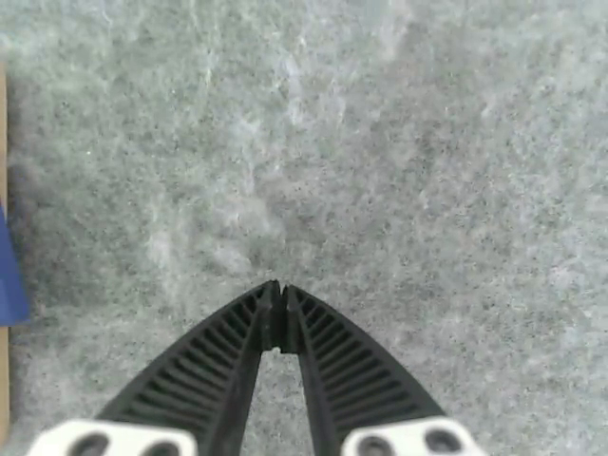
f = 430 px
Operator: Distance of the point at (503, 276) from the lens?
(A) 10.3 centimetres
(B) 6.7 centimetres
(C) 4.3 centimetres
(D) 15.9 centimetres
Robot: (D)
Operator: the point at (455, 301) vs the point at (273, 343), which is further away
(A) the point at (455, 301)
(B) the point at (273, 343)
Robot: (A)
Operator: Out of the point at (23, 390) and the point at (367, 439), which one is the farther away?
(A) the point at (23, 390)
(B) the point at (367, 439)
Robot: (A)
